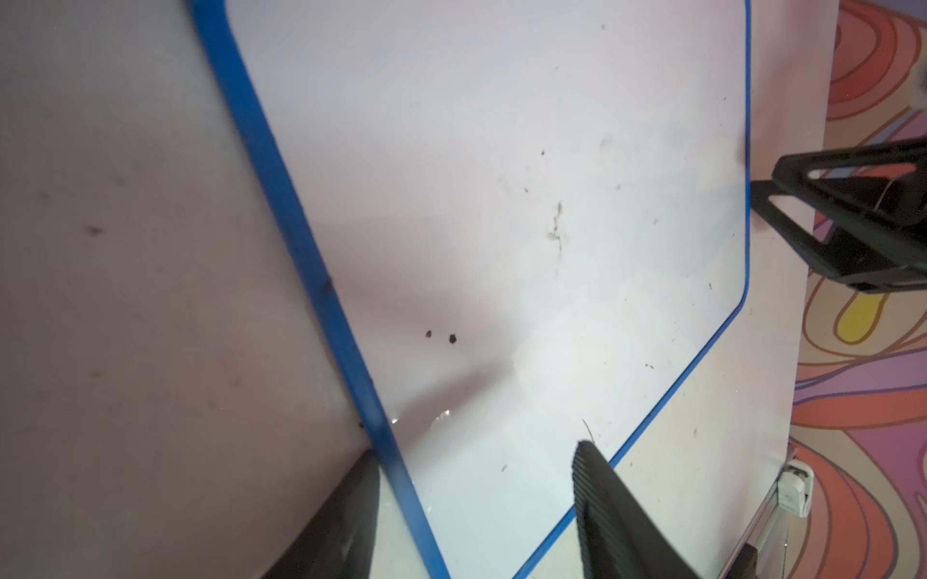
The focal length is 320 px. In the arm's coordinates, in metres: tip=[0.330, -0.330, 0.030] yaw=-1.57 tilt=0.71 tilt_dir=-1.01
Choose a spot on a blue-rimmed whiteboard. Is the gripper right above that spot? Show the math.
Blue-rimmed whiteboard: at (503, 151)
Going straight down, the gripper lands at: (433, 440)
Gap right in the picture ≈ 0.025 m
Gap up in the picture ≈ 0.090 m
Picture right, in the arm's axes = (cos(yaw), sin(yaw)) = (cos(-1.57), sin(-1.57)) = (0.001, -1.000)
Picture up, in the arm's axes = (-sin(yaw), cos(yaw)) = (1.000, 0.001)
Move = gap right × picture right + gap up × picture up = 0.025 × (0.001, -1.000) + 0.090 × (1.000, 0.001) = (0.090, -0.025) m
Target = tip + move = (0.330, -0.330) + (0.090, -0.025) = (0.420, -0.355) m
Distance to move = √(0.090² + (-0.025)²) = 0.093 m
Lined up (within 0.02 m)? 0.093 ≥ 0.02, so no
